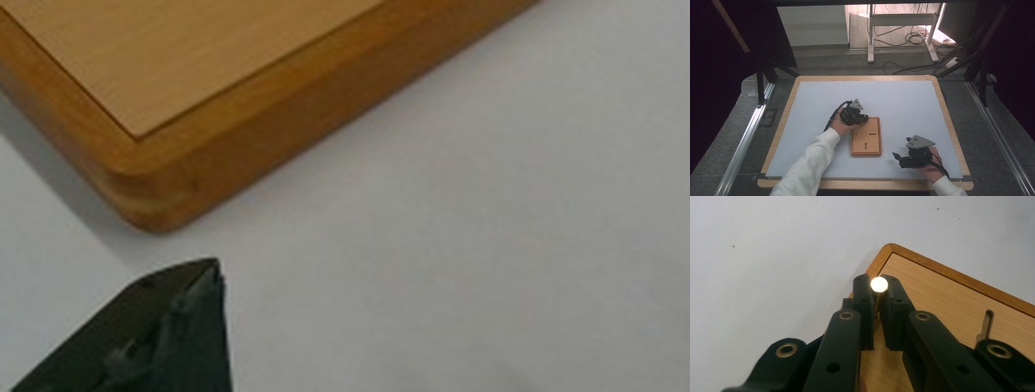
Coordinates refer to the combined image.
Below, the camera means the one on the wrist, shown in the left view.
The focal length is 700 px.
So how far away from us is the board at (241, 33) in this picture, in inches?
approx. 6.4 inches
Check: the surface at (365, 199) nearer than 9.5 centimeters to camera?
nope
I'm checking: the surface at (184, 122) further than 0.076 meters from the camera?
yep
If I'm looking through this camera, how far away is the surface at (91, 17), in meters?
approx. 0.165 meters
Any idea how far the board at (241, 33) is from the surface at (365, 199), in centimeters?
approx. 4.6 centimeters
